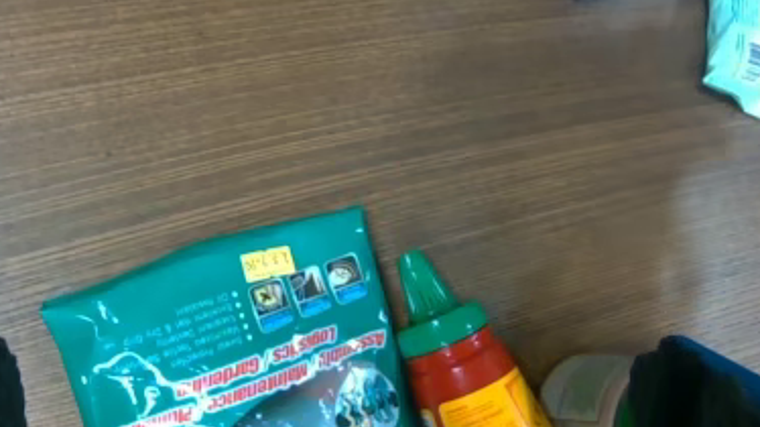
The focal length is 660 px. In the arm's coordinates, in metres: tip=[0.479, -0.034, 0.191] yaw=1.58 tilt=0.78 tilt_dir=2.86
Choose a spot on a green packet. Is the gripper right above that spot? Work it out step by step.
Green packet: pixel (228, 352)
Going straight down, the gripper lands at: (210, 341)
Offset right in the image: about 0.008 m
Offset up in the image: about -0.004 m
Image right, in the arm's axes = (cos(yaw), sin(yaw)) = (cos(1.58), sin(1.58)) = (-0.009, 1.000)
Image up, in the arm's axes = (-sin(yaw), cos(yaw)) = (-1.000, -0.009)
Move = offset right * image right + offset up * image up = 0.008 * (-0.009, 1.000) + (-0.004) * (-1.000, -0.009) = (0.004, 0.008) m
Goal = tip + move = (0.479, -0.034) + (0.004, 0.008) = (0.483, -0.026) m
Distance to move = sqrt(0.004^2 + 0.008^2) = 0.009 m
Lined up (within 0.02 m)? 0.009 < 0.02, so yes
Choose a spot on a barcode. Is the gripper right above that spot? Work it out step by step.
Barcode: pixel (756, 57)
Going straight down, the gripper lands at: (210, 341)
Offset right in the image: about 0.309 m
Offset up in the image: about 0.161 m
Image right, in the arm's axes = (cos(yaw), sin(yaw)) = (cos(1.58), sin(1.58)) = (-0.009, 1.000)
Image up, in the arm's axes = (-sin(yaw), cos(yaw)) = (-1.000, -0.009)
Move = offset right * image right + offset up * image up = 0.309 * (-0.009, 1.000) + 0.161 * (-1.000, -0.009) = (-0.164, 0.308) m
Goal = tip + move = (0.479, -0.034) + (-0.164, 0.308) = (0.315, 0.274) m
Distance to move = sqrt((-0.164)^2 + 0.308^2) = 0.349 m
Lined up (within 0.02 m)? 0.349 >= 0.02, so no
